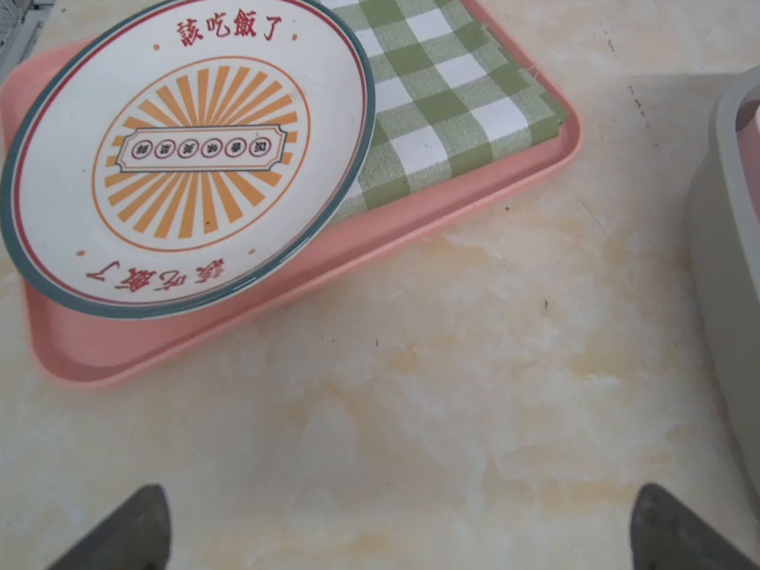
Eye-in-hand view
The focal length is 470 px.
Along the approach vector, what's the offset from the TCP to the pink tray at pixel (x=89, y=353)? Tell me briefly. Around 0.105 meters forward.
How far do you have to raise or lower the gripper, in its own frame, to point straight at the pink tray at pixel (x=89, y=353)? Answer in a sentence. It's 0.056 meters down.
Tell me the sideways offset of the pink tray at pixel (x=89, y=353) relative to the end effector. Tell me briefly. About 0.135 meters left.
